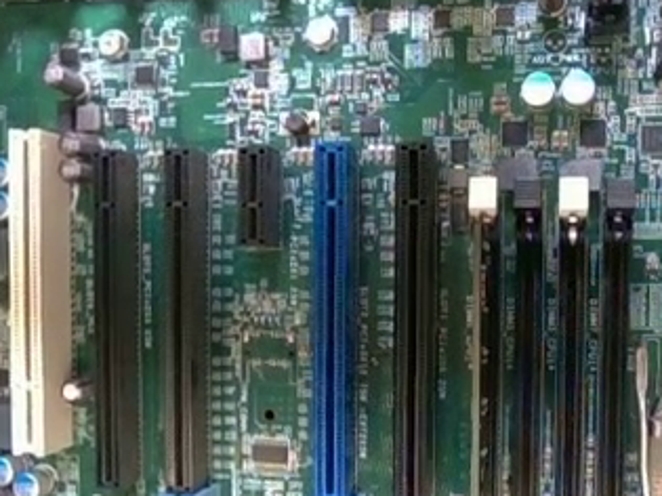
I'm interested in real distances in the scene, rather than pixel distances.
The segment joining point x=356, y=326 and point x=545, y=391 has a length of 5.0 centimeters.
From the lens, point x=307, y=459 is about 21.5 centimeters away.
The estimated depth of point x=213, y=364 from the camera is 22.4 centimeters.
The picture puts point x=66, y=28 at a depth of 23.8 centimeters.
